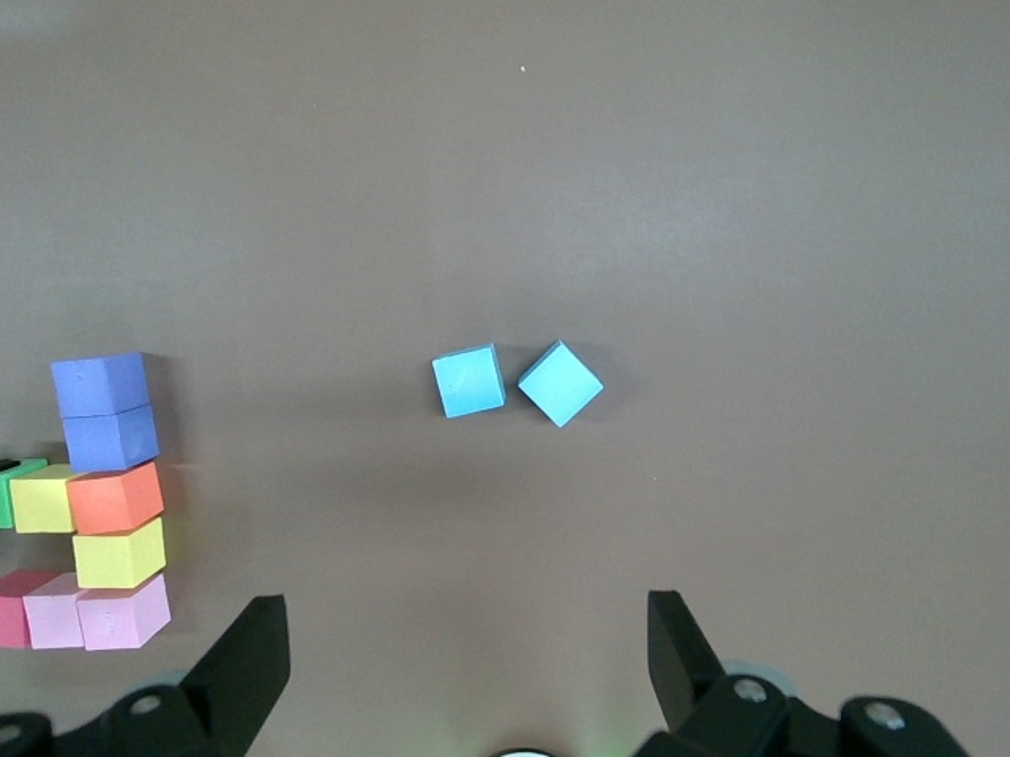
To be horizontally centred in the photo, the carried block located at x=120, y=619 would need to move right.
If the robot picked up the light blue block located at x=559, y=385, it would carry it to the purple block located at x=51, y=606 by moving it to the left in the frame.
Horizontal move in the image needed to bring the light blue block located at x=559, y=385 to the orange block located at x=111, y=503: left.
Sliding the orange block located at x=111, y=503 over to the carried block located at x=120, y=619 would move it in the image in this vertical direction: down.
